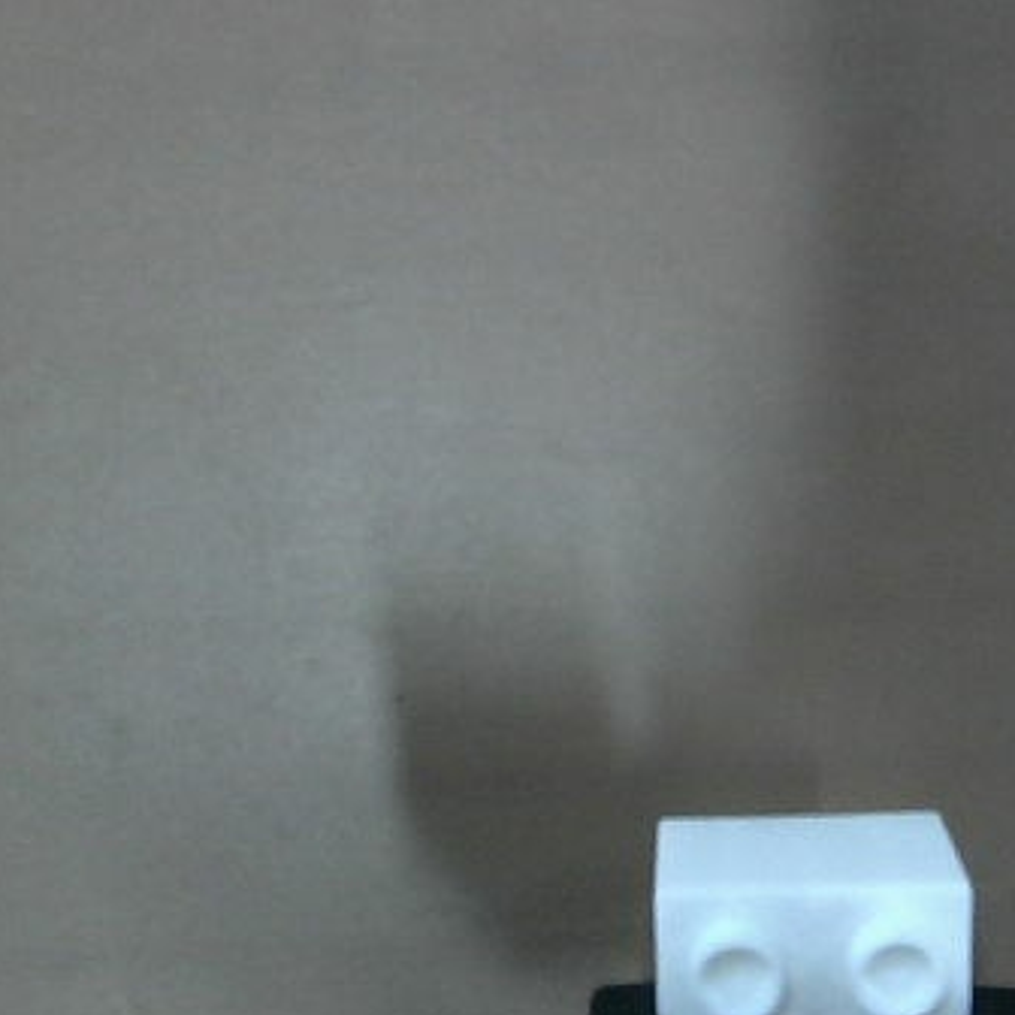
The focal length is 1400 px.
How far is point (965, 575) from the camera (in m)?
0.201
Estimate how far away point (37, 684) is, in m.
0.206
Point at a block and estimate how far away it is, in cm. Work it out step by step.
Pixel: (811, 934)
Endpoints: (657, 992), (971, 992)
Apparent span = 971 - 657 = 314 px
Physical span ≈ 3.3 cm
Distance from the camera = focal length · physical span / apparent span = 1400 · 3.3 / 314 = 14.7 cm
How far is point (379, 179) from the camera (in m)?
0.192
